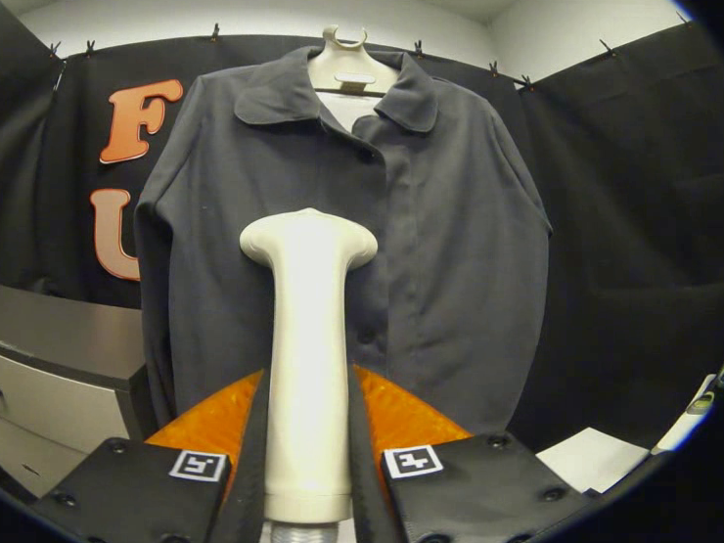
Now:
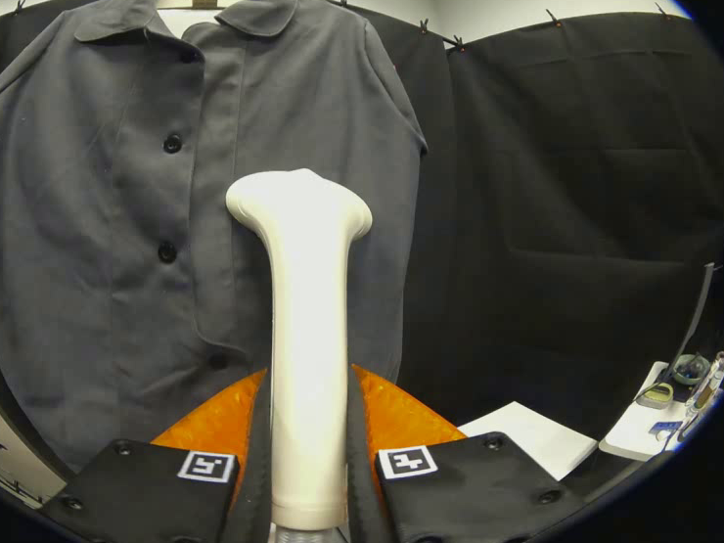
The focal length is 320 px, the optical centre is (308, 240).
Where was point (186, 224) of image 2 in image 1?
[385, 312]
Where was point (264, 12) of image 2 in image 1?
[416, 104]
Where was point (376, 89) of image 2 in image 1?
[511, 180]
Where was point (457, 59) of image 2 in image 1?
[529, 100]
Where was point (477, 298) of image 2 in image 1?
[563, 339]
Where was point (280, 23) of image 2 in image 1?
[430, 117]
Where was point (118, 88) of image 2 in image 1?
[302, 184]
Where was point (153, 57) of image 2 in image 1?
[331, 153]
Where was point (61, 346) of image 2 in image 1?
hidden
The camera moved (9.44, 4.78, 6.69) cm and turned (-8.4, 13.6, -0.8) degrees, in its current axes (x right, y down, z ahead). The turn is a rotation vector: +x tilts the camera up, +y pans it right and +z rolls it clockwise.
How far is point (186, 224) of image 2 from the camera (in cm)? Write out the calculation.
Match in image 1: (385, 312)
Lens distortion: too large to triangulate
Estimated depth ≈ 23.3 cm
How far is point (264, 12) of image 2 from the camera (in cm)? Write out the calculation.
Match in image 1: (416, 104)
Lens distortion: too large to triangulate
Estimated depth ≈ 24.8 cm
